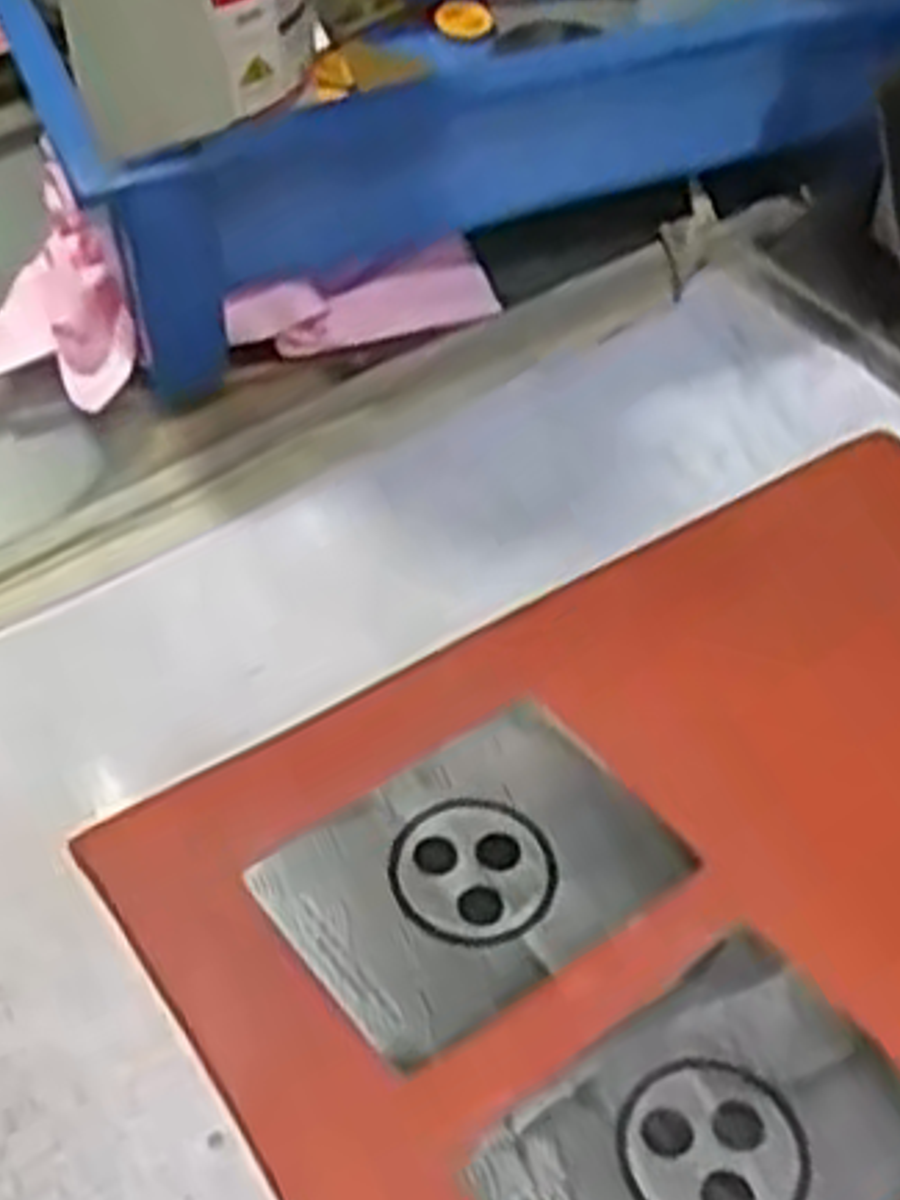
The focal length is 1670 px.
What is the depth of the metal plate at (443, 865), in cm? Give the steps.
Edge pixels: (321, 991), (618, 778)
Real span ≈ 8.4 cm
Span in pixels = sqrt((618 - 321)^2 + (991 - 778)^2) = 365 px
Depth = focal length * real span / span in pixels = 1670 * 8.4 / 365 = 38.4 cm
